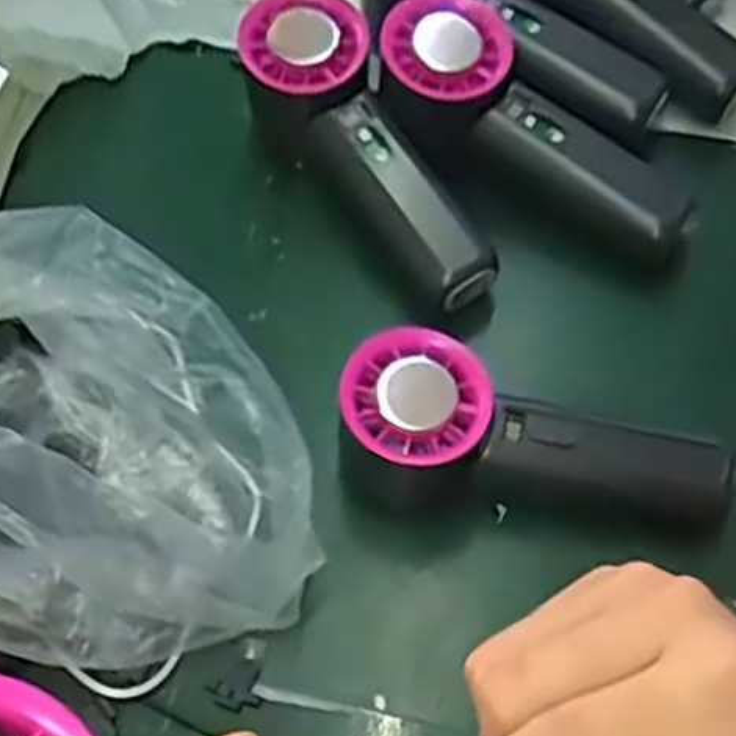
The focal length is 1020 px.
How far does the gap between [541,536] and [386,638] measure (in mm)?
79

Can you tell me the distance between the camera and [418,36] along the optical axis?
480 millimetres

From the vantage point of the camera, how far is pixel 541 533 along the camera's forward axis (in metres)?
0.42

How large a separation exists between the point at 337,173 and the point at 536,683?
0.33m

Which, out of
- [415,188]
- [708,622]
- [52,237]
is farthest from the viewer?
[415,188]

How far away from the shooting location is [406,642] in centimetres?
39.8

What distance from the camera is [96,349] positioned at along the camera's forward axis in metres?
0.42

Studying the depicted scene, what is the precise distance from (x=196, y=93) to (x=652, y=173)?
0.741 ft

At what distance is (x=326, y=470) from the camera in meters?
0.43

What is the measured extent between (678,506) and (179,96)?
31.9cm

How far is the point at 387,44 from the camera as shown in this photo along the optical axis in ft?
1.59

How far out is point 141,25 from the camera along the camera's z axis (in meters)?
0.55

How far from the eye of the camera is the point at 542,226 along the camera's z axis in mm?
488

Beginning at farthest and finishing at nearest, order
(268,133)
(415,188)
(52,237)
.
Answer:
(268,133) → (415,188) → (52,237)

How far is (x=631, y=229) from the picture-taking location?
1.524 ft

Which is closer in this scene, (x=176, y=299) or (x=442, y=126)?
(x=176, y=299)

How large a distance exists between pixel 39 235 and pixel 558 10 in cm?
26.6

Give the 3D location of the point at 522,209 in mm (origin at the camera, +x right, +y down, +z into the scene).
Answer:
(72, -71, 490)

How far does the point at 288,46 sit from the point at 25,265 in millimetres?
155

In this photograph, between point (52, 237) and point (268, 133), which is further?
point (268, 133)

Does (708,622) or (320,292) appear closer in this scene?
(708,622)

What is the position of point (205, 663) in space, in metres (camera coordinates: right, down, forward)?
(-0.064, 0.117, 0.392)

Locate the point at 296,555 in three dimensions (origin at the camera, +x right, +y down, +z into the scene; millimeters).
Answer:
(-27, 72, 383)
